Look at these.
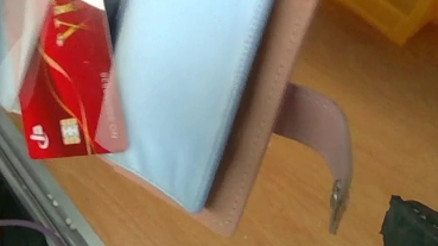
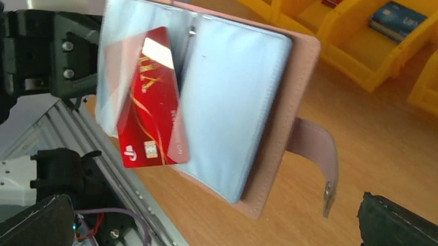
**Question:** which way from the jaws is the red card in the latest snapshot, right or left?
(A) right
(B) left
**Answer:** (B)

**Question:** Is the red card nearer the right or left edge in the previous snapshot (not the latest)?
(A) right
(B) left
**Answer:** (B)

